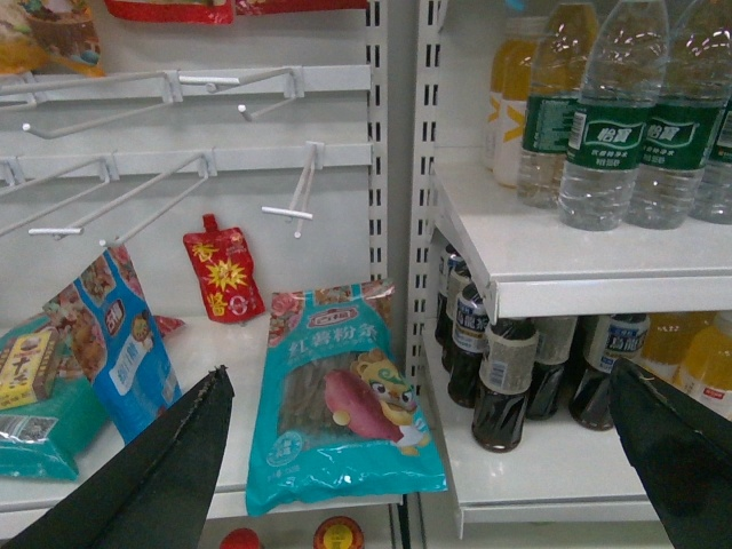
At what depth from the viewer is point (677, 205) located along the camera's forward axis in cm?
44.0

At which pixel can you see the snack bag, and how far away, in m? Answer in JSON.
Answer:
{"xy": [344, 400], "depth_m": 0.530}

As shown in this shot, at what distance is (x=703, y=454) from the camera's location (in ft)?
0.249

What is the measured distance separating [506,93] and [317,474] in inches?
18.59

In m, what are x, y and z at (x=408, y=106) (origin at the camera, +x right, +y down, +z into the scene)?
(0.048, -0.257, 0.655)

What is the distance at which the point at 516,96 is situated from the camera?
20.63 inches

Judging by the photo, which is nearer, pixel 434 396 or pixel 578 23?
pixel 578 23

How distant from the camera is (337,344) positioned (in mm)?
620

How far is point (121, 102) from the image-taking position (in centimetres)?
59.1

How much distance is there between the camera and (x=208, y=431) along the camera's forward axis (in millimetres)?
86

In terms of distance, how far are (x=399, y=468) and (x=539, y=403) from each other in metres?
0.248

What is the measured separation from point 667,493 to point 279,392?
0.532 m

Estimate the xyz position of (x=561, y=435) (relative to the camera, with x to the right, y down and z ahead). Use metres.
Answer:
(0.246, 0.197, 0.609)

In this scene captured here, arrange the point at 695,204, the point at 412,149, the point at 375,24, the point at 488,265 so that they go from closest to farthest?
the point at 488,265, the point at 695,204, the point at 375,24, the point at 412,149

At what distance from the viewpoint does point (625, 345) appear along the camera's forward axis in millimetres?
543

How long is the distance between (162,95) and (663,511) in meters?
0.628

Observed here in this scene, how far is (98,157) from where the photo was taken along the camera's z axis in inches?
23.83

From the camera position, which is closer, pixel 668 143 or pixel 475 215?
pixel 668 143
